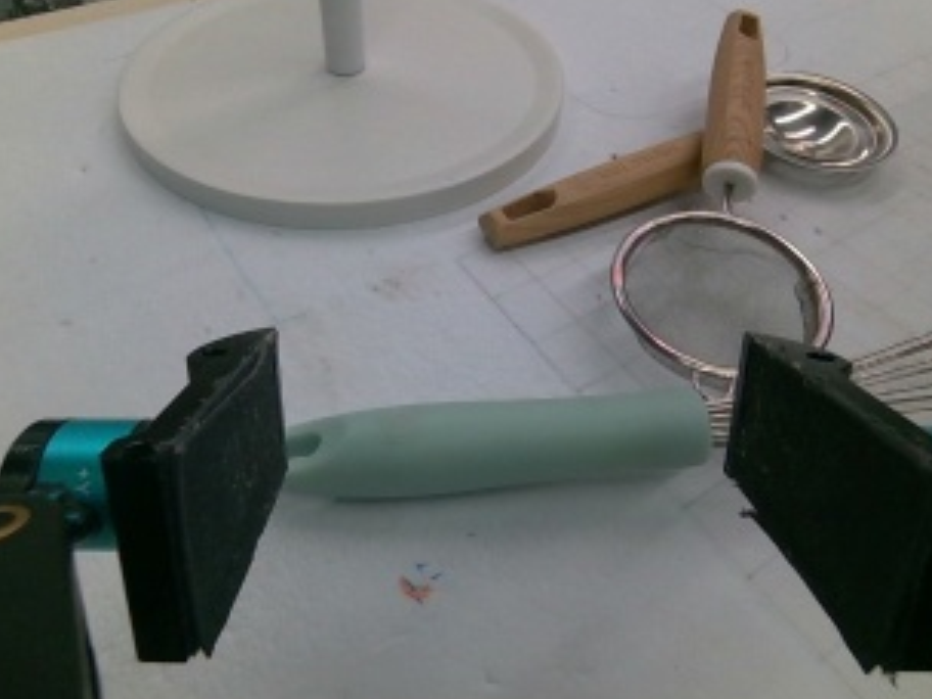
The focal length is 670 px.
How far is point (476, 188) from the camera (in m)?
0.271
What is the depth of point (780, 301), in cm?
24.5
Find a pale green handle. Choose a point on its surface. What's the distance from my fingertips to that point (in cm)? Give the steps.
Where the fingertips would meet: pixel (498, 383), depth ≈ 11.4 cm
Pale green handle: pixel (467, 446), depth ≈ 17.7 cm
Forward = object depth - fingertip depth = 17.7 - 11.4 = 6.3 cm
Right of the fingertips ≈ -0.3 cm
Down from the fingertips ≈ 2.1 cm
Straight-line distance = √(forward² + right² + down²) = √(6.3² + (-0.3)² + 2.1²) = 6.6 cm
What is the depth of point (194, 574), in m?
0.072
